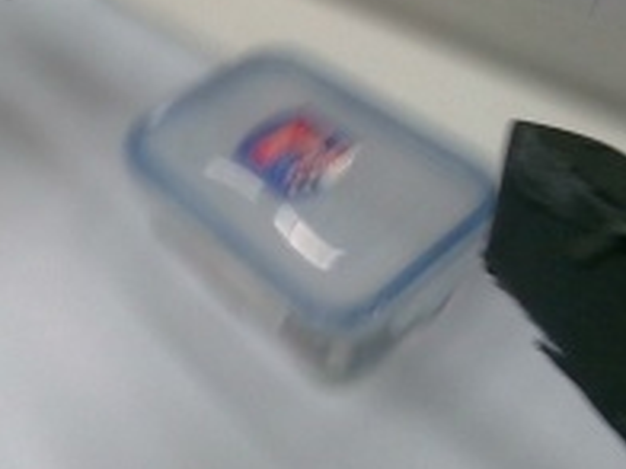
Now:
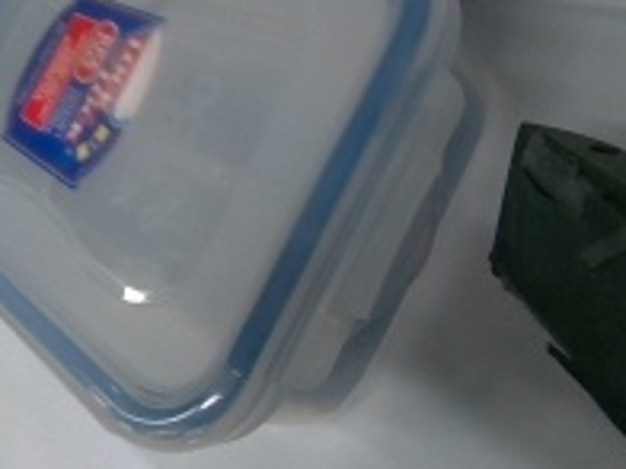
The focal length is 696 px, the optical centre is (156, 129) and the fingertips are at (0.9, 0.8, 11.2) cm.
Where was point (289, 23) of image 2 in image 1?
[430, 183]
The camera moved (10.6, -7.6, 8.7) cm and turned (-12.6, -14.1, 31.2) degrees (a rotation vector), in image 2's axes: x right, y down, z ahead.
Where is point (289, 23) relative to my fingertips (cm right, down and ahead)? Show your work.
Same point in image 1: (430, 183)
Lens distortion: small
With the camera's turn undone = (430, 183) rotated by (12.6, 14.1, -31.2) degrees = (600, -197)
Disparity in x = 600 - 289 = 311 px
Pixels from centre = 600 - 156 = 444 px
Depth = (focal length * move right - pixels from centre * move ahead) / disparity = (696 * 10.6 - 444 * 8.7) / 311 = (7377.6 - 3862.8) / 311 = 3514.8 / 311 = 11.3 cm
Right of the camera = (x - centre x) * depth / focal length = (289 - 156) * 11.3 / 696 = 2.2 cm
Down from the camera = (y - centre y) * depth / focal length = (23 - 129) * 11.3 / 696 = -1.7 cm
From the fingertips = (right, down, depth) - fingertips = (2.2, -1.7, 11.3) - (0.9, 0.8, 11.2) = (1.3, -2.5, 0.1) cm
Between the fingers? no
